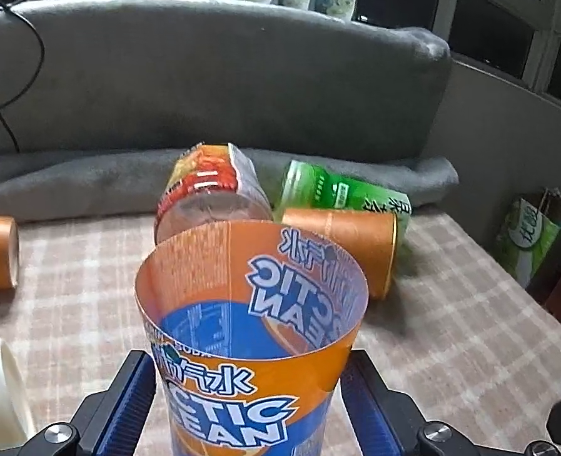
Question: Distance of the point at 315,430 relative to the orange-and-blue cup at 249,374?
Answer: ~4.5 cm.

Question: Is the distance from the camera to the orange-and-blue cup at 249,374 greater than the distance to the checked blanket at 474,317?
Answer: Nope.

Question: Compare the point at 74,353 with the point at 383,35: which one is closer to the camera?
Answer: The point at 74,353.

Question: distance from camera to the point at 315,430?
Answer: ~11.1 cm.

Question: As seen in the photo, which lies farther from the camera: the point at 300,305 or the point at 63,361?
Answer: The point at 63,361.

